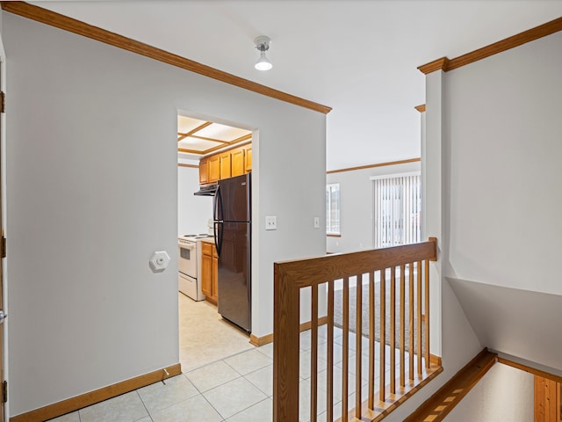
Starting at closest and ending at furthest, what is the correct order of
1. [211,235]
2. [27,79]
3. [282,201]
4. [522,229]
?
[27,79] → [522,229] → [282,201] → [211,235]

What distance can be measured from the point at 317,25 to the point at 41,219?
2019 mm

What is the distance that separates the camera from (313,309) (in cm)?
146

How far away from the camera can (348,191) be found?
317 inches

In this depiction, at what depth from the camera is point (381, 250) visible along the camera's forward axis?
6.04 feet

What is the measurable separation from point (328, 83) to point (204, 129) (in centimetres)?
155

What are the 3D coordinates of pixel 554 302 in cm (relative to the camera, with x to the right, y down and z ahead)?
(182, 61, 201)

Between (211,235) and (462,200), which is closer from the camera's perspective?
(462,200)

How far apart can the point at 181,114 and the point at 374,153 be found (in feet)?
14.7

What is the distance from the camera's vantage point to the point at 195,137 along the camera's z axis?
386cm

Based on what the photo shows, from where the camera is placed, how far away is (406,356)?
103 inches

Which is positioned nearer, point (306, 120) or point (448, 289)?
point (448, 289)

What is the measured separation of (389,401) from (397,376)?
400 millimetres

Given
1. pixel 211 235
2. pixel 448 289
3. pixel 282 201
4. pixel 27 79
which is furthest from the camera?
pixel 211 235

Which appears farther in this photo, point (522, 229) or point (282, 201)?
point (282, 201)

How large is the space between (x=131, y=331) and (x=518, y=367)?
11.0 feet

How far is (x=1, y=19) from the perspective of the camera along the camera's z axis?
5.39ft

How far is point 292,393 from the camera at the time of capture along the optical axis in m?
1.36

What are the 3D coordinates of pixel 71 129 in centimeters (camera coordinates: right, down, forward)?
(-129, -50, 186)

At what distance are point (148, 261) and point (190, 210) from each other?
363 centimetres

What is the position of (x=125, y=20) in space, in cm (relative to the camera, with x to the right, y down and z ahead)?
(-94, -115, 183)

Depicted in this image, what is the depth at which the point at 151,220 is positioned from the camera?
2.16m

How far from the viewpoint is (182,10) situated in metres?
1.73
